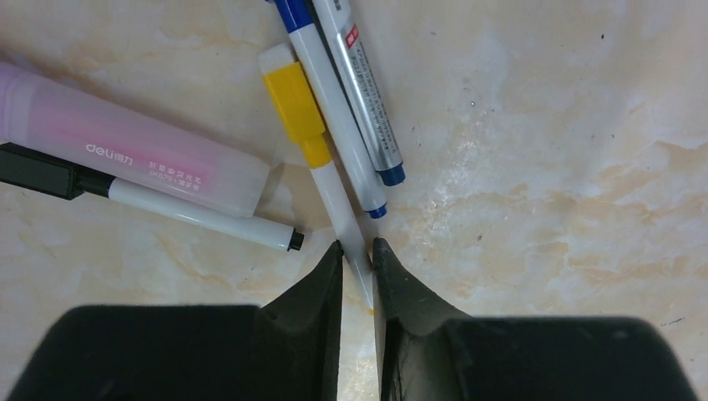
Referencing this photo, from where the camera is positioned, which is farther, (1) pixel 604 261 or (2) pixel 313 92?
(1) pixel 604 261

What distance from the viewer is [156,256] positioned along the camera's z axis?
0.148 metres

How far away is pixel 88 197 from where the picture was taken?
0.446 ft

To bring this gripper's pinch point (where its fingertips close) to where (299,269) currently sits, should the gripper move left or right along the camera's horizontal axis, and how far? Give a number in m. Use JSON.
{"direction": "left", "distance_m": 0.026}

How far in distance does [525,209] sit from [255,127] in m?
0.113

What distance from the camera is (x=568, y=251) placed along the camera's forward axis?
0.161m

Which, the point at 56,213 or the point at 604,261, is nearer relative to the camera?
the point at 56,213

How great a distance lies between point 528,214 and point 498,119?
45mm

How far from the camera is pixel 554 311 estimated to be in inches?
6.86

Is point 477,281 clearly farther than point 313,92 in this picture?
Yes

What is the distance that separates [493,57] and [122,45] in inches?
4.92

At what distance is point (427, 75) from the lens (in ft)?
0.417

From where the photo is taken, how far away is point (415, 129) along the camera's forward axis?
0.134 m

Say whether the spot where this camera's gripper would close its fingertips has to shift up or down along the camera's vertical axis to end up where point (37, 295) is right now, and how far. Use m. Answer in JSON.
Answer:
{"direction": "down", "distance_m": 0.021}

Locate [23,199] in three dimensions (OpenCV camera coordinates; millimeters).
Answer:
(-127, -1, 135)

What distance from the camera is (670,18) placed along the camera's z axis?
125 mm

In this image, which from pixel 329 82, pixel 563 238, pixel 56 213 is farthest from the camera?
pixel 563 238

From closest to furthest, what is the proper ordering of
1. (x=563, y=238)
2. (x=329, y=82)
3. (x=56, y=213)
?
(x=329, y=82), (x=56, y=213), (x=563, y=238)

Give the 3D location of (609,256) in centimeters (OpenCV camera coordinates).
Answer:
(11.4, 2.5, 16.3)

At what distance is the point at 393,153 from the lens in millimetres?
128

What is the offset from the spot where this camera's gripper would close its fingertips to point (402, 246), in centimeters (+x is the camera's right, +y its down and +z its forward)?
(1.8, 0.0, 0.5)

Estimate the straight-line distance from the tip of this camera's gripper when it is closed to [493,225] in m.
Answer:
0.057

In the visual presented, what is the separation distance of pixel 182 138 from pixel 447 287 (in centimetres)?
12.5

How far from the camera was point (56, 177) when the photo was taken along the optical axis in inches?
4.73

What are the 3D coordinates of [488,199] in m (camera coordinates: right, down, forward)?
(0.052, -0.001, 0.148)

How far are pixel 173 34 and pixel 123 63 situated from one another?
0.020 meters

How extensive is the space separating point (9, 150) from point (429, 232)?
0.151 m
